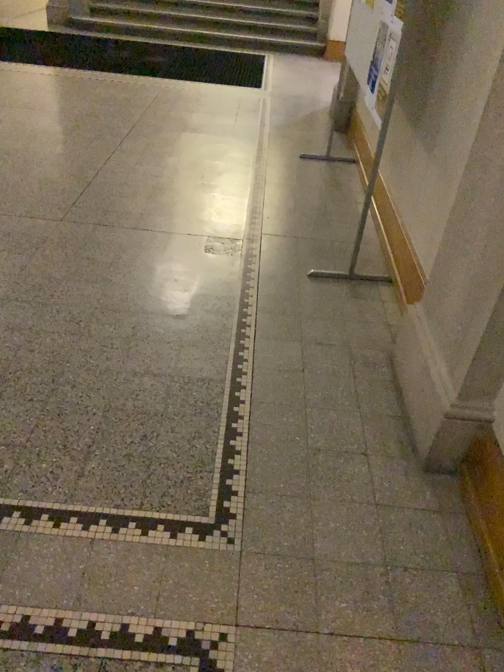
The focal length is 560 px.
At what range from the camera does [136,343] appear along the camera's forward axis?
2.24 meters

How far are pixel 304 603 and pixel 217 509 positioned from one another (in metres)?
0.36

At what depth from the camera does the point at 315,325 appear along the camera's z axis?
8.09 feet

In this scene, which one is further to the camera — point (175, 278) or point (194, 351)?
point (175, 278)

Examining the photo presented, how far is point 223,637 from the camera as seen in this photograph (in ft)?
4.38

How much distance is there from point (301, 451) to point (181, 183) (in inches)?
93.4

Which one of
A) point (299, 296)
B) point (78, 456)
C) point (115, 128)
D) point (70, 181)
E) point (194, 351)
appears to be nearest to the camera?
point (78, 456)

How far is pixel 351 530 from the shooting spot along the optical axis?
63.2 inches

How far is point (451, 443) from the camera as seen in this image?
1.76m

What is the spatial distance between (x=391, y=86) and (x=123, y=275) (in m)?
1.47

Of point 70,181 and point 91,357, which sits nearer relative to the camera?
point 91,357

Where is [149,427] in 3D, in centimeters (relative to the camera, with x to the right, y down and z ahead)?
(-34, 33, 187)

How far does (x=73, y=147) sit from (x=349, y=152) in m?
2.14

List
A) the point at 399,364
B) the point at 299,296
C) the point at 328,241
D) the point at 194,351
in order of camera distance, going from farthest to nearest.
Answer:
1. the point at 328,241
2. the point at 299,296
3. the point at 194,351
4. the point at 399,364

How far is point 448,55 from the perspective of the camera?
2473 mm

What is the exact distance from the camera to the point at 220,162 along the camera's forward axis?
408cm

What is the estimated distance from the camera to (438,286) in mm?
1900

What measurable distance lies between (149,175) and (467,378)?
108 inches

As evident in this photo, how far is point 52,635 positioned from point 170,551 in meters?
0.34

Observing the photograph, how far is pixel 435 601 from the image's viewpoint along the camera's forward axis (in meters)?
1.46

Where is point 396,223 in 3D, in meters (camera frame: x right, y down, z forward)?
(0.74, -0.53, 2.81)

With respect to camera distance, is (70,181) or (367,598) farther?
(70,181)

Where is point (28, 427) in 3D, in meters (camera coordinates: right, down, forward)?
(-0.73, 0.33, 1.83)
